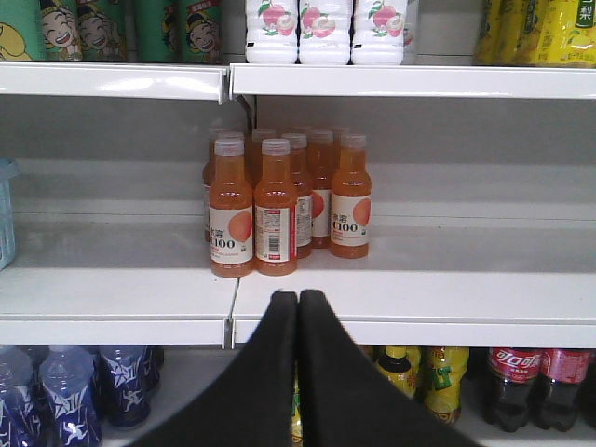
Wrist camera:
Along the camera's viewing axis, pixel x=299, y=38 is 0.56m out.
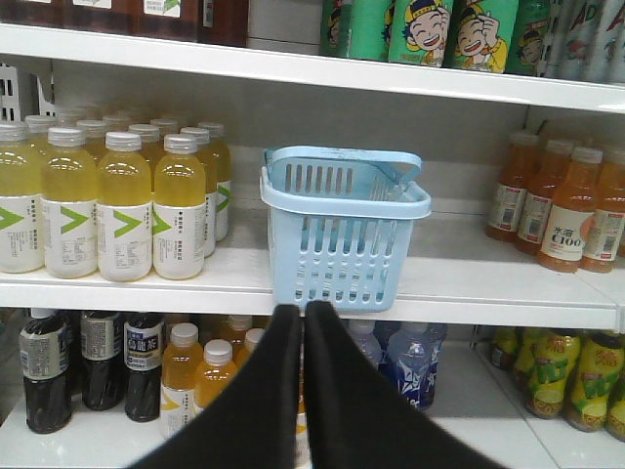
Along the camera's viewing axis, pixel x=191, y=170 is 0.59m out.
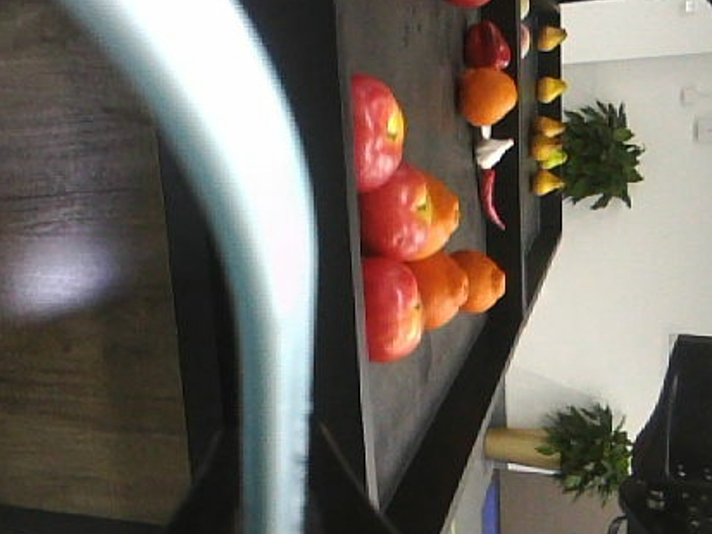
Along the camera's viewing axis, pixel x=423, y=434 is 1.20m out.
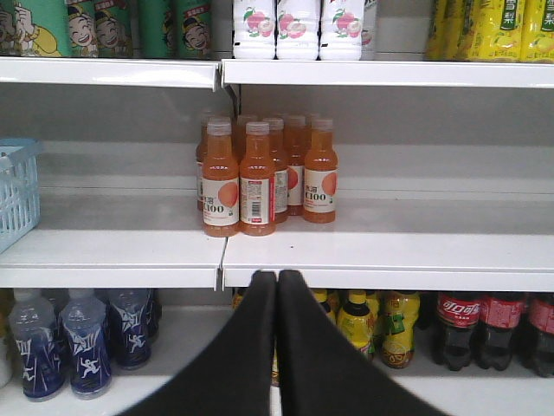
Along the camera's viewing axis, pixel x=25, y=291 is 0.73m out.
